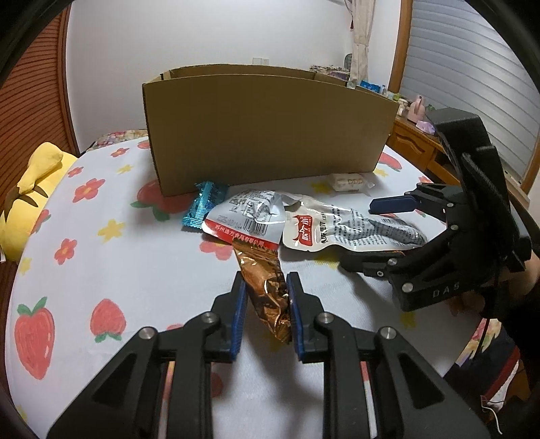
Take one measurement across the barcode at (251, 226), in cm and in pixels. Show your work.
Physical size ≈ 2.0 cm
Opposite edges: (244, 224), (266, 231)
Size in the image = √((266 - 244)² + (231 - 224)²) = 23 px
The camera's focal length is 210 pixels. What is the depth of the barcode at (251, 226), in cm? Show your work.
Depth = focal length × physical size / size in the image = 210 × 2.0 / 23 = 18.3 cm
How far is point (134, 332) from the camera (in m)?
0.106
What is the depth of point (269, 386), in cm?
9.7
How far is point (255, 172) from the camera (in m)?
0.224
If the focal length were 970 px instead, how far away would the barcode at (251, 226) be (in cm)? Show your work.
Depth = focal length × physical size / size in the image = 970 × 2.0 / 23 = 84.3 cm
